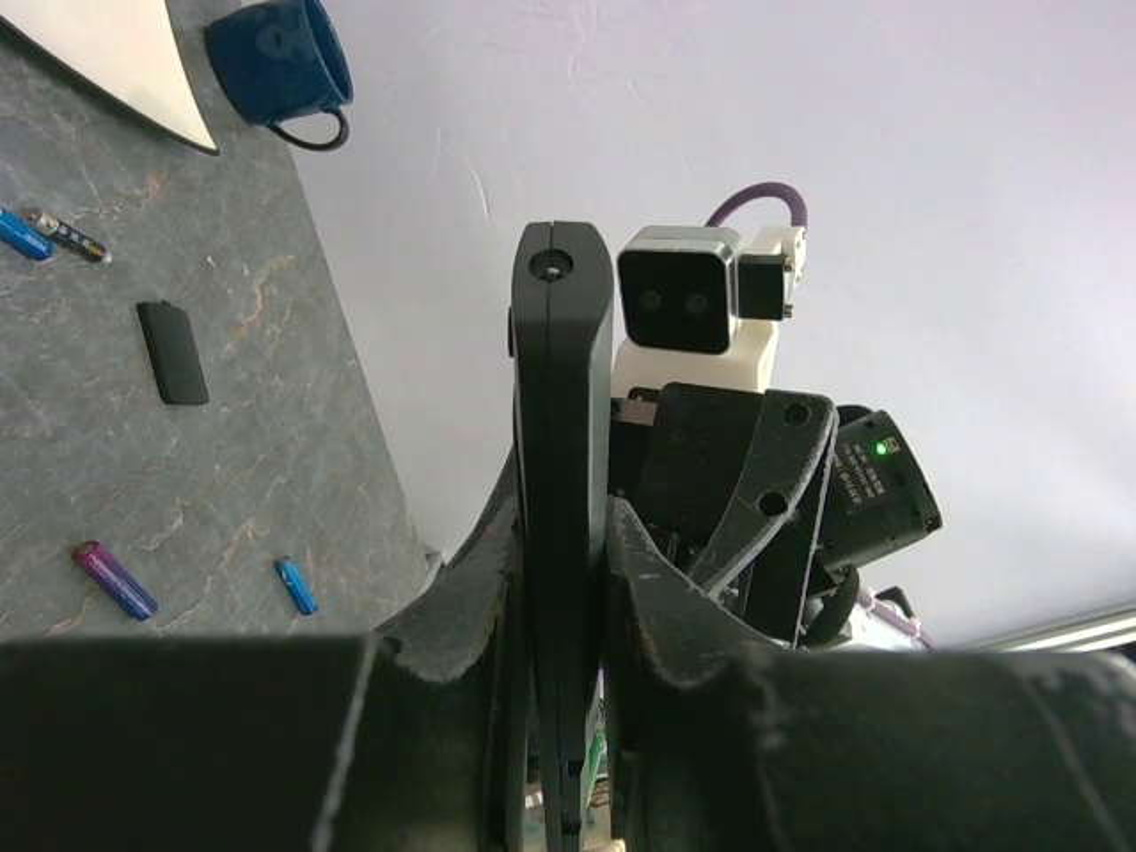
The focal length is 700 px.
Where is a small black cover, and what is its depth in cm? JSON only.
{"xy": [180, 377], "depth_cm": 38.6}
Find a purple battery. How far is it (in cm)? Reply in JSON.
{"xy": [96, 560], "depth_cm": 28.7}
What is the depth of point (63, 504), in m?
0.286
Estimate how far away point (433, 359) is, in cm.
75.0
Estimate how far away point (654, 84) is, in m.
0.710
